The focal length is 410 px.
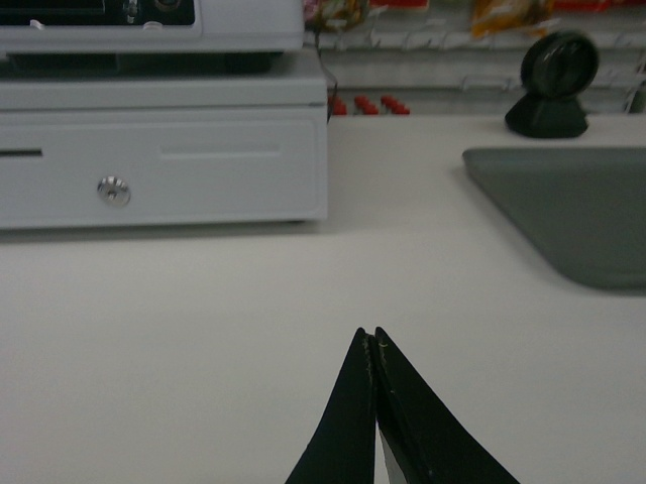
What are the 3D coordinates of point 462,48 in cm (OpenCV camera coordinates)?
(37.1, -55.4, 111.6)

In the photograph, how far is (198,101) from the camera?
0.25m

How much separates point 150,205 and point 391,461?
24.6 centimetres

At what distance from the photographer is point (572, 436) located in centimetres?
15.7

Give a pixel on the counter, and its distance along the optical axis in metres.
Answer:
(202, 333), 0.210 metres

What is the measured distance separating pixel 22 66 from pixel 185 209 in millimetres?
139

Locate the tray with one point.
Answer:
[574,208]

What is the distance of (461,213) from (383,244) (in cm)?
9.6

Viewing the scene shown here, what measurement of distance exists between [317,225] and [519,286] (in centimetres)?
15.2

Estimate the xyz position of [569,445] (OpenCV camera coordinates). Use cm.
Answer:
(9.2, 7.6, 15.3)

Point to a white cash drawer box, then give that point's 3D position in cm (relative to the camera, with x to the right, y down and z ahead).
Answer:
(162, 161), at (-10.8, -5.6, 26.2)

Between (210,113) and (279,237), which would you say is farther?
(279,237)

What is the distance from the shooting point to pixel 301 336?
0.21 metres

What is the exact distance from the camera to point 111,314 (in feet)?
0.73

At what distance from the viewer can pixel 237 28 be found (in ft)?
0.77

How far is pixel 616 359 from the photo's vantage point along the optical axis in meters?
0.20

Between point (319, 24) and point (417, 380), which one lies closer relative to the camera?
point (417, 380)

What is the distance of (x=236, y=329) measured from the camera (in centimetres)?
21.3

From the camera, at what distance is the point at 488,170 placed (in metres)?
0.44

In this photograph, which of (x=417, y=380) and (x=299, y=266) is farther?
(x=299, y=266)
